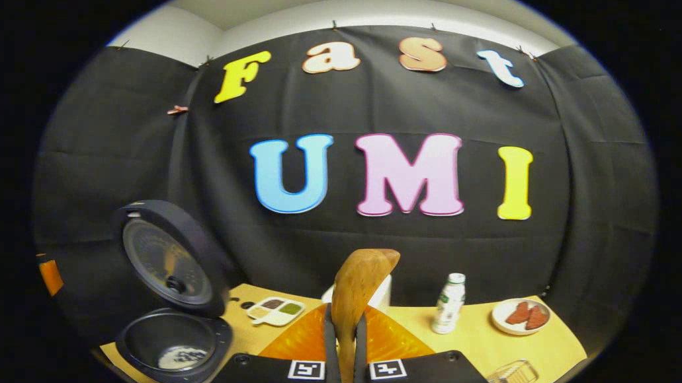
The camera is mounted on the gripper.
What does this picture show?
A fisheye view of a gripper holding a wooden utensil above a table with a cooker and food items, in front of a black curtain with colourful letters.
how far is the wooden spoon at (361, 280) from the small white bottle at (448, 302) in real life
439 mm
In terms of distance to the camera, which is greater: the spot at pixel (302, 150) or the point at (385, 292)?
the spot at pixel (302, 150)
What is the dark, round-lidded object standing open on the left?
It looks like a rice cooker with its lid up.
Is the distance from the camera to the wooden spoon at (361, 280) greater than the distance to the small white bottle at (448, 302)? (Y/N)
N
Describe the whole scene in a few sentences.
A gripper holds a wooden utensil over a light wooden table, with an open dark cooker on the left and a divided dish, a white bottle and a bowl of reddish-brown food further along. Behind the table hangs a black cloth backdrop decorated with large colourful letters.
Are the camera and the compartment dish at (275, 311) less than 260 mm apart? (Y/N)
N
